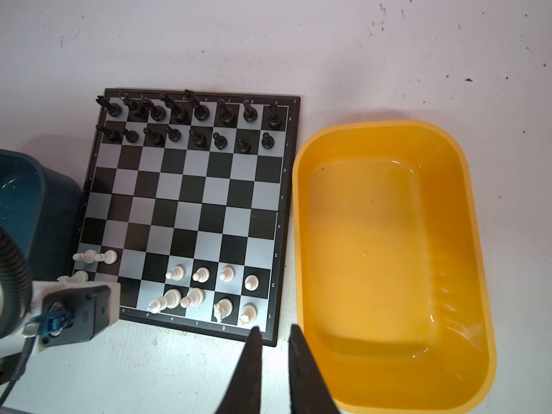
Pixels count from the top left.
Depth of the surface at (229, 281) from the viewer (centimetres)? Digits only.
27.3
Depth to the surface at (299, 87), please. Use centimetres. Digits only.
31.9
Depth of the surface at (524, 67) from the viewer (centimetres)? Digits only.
29.5
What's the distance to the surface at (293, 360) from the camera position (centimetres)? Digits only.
7.4
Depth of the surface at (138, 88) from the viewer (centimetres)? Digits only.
34.4
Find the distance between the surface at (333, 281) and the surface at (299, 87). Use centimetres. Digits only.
24.3
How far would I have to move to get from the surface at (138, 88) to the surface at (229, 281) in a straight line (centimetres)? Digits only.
29.9
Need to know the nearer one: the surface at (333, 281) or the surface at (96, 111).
surface at (333, 281)
